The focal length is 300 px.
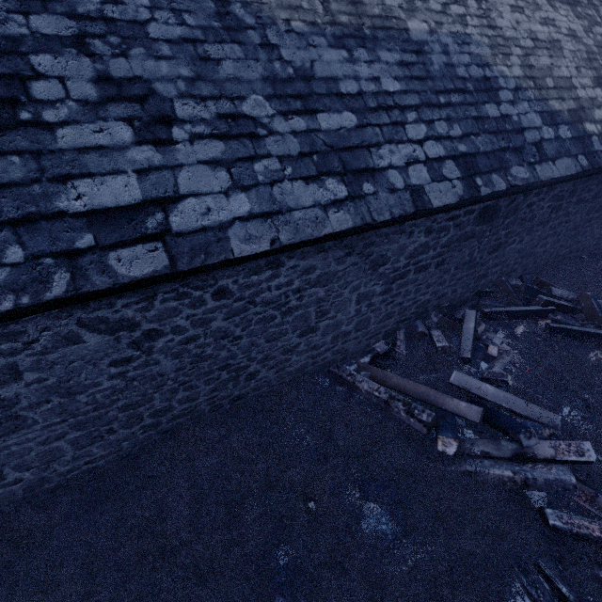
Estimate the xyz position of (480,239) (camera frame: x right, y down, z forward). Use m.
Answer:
(3.14, -1.08, 5.27)

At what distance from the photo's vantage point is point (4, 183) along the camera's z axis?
2.34 metres

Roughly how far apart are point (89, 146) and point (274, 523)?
13.6ft

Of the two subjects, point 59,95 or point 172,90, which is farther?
point 172,90

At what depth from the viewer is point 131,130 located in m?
2.76

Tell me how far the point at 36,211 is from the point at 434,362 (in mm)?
5226

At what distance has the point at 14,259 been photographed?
2262 millimetres

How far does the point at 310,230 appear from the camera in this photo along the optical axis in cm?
317

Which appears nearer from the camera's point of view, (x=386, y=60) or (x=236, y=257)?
(x=236, y=257)

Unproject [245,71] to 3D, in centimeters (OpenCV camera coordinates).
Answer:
(-60, -251, 330)

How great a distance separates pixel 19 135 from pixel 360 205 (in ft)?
10.4

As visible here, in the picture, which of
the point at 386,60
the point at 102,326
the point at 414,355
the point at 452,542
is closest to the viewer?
the point at 102,326

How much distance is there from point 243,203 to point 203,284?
910mm

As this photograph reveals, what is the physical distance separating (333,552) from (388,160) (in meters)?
4.47

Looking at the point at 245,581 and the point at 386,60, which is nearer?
the point at 245,581

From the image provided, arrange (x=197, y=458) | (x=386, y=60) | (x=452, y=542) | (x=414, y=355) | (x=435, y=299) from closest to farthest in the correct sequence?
(x=452, y=542)
(x=197, y=458)
(x=386, y=60)
(x=414, y=355)
(x=435, y=299)

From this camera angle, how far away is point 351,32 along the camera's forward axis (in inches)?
157

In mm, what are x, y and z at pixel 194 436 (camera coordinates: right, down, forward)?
(-1371, 1745, 3865)

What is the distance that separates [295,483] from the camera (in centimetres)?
355

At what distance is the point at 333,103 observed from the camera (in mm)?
3652

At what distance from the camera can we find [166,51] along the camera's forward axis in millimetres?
3027

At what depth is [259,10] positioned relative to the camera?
3.53 meters

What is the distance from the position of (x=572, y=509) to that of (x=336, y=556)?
2.89 m
